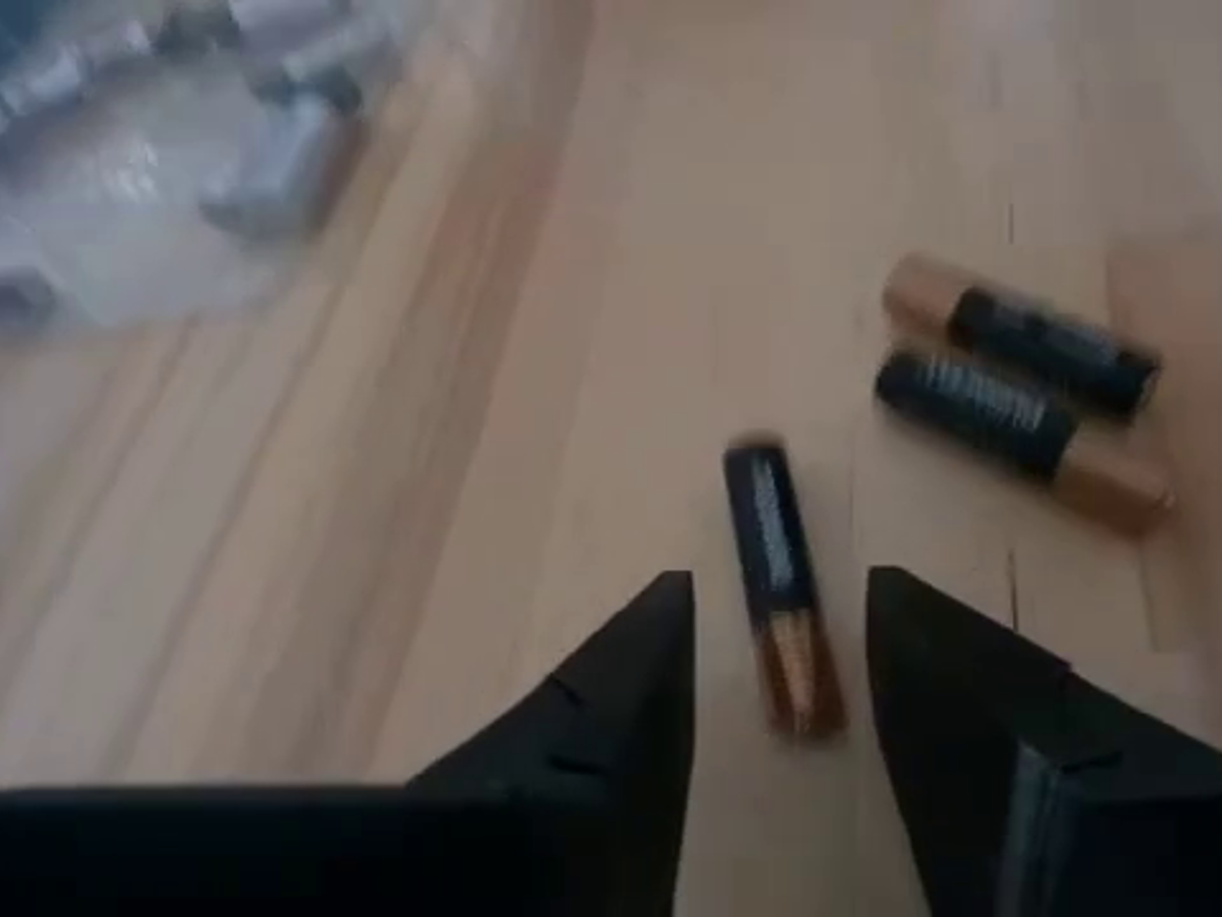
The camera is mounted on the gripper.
If a box is put right beside the black-and-copper battery at pixel (775, 559) on its left-hand side in the picture, is it horizontally closer to the small copper-coloured battery at pixel (1001, 419) than the black-and-copper battery at pixel (775, 559) is?
Options: yes | no
no
In image coordinates where x increases rightward, what sign, positive or negative, does the horizontal displacement from the black-and-copper battery at pixel (775, 559) to the small copper-coloured battery at pixel (1001, 419) have?
Options: positive | negative
positive
